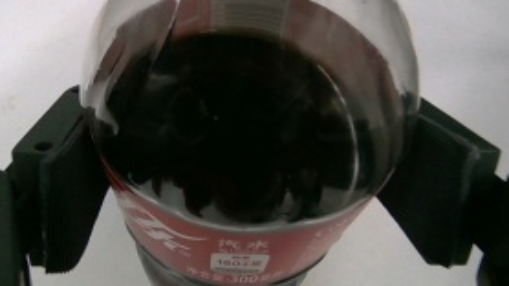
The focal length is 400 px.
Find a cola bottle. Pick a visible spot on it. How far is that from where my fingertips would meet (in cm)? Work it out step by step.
Where the fingertips would meet: at (243, 125), depth: about 11.2 cm
Cola bottle: at (251, 98), depth: about 6.5 cm
Forward = object depth - fingertip depth = 6.5 - 11.2 = -4.7 cm
Right of the fingertips: about -0.3 cm
Down from the fingertips: about -0.7 cm
Straight-line distance = sqrt(forward^2 + right^2 + down^2) = sqrt((-4.7)^2 + (-0.3)^2 + (-0.7)^2) = 4.8 cm
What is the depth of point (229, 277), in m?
0.090
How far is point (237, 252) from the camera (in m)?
0.079
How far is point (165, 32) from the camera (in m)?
0.067
